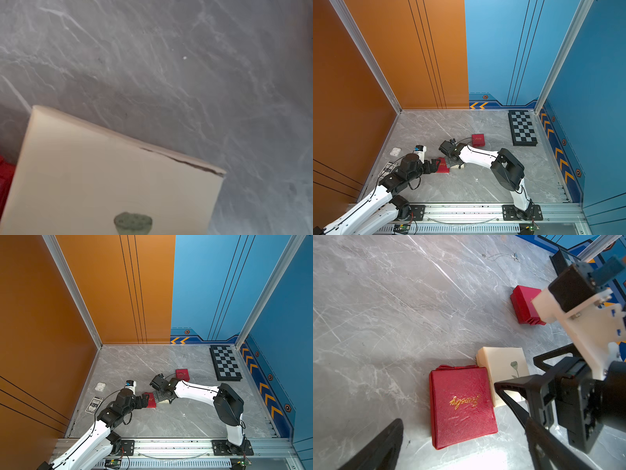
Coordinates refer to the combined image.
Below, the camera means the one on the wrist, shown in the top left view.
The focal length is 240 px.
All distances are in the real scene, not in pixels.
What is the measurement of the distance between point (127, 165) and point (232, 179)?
0.253 feet

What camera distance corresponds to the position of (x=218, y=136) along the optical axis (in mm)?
148

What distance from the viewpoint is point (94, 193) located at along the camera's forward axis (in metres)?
0.096

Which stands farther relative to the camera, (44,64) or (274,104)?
(274,104)

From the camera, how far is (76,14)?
129mm

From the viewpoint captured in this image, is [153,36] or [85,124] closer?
[85,124]

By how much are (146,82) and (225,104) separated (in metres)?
0.047

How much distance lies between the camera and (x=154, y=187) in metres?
0.102

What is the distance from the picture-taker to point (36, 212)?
0.295ft

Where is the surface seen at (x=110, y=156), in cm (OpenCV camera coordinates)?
(-2.0, 1.6, 9.8)

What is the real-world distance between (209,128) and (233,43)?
47mm

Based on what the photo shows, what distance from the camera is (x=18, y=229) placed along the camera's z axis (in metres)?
0.088

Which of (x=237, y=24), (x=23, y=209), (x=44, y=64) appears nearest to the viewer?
(x=23, y=209)

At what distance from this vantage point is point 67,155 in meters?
0.093

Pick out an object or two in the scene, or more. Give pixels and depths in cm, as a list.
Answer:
- cream box (89,187): 9.5 cm

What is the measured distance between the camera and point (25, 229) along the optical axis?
0.291 feet

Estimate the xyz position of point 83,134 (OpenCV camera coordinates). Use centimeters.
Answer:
(-3.1, 0.7, 9.5)

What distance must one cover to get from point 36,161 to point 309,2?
0.170m
